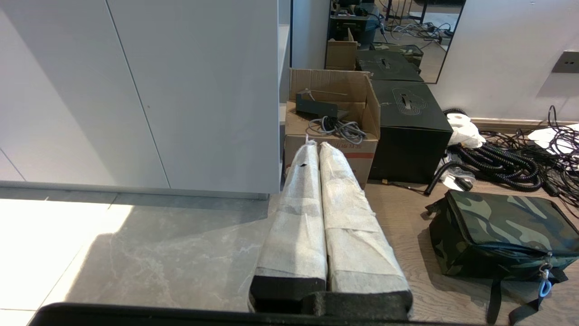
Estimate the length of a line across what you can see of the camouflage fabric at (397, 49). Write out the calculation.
True size ≈ 19.4 cm
Edge pixels: (381, 43), (422, 58)
Apparent size = √((422 - 381)² + (58 - 43)²) = 44 px
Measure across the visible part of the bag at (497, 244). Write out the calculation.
True size ≈ 33.0 cm
Edge pixels: (463, 276), (546, 199)
Apparent size = √((546 - 463)² + (276 - 199)²) = 113 px
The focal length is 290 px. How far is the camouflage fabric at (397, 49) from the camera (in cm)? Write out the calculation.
Depth = focal length × true size / apparent size = 290 × 19.4 / 44 = 127.9 cm
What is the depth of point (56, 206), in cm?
101.1
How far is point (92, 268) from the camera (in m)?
0.834
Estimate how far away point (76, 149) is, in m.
0.849
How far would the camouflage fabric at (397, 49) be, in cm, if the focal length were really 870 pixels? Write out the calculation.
Depth = focal length × true size / apparent size = 870 × 19.4 / 44 = 383.6 cm
